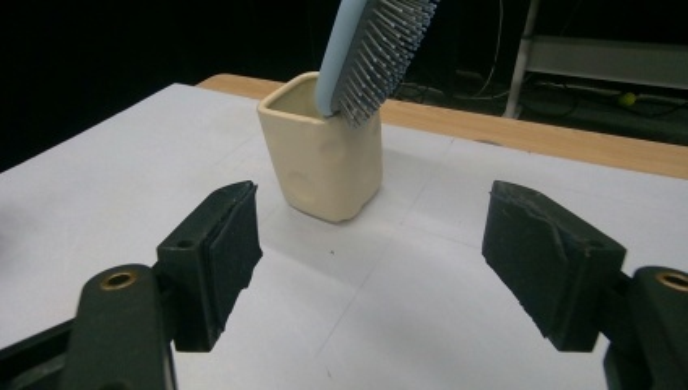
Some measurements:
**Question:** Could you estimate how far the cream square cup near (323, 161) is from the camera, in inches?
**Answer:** The depth is 10.6 in.

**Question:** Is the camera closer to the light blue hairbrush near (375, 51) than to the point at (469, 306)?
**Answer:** yes

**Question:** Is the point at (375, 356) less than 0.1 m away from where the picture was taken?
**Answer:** no

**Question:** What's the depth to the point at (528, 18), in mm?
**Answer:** Depth: 1291 mm.

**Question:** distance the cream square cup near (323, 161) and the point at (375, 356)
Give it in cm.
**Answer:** 14.1 cm or so.

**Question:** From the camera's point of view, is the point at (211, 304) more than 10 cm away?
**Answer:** no

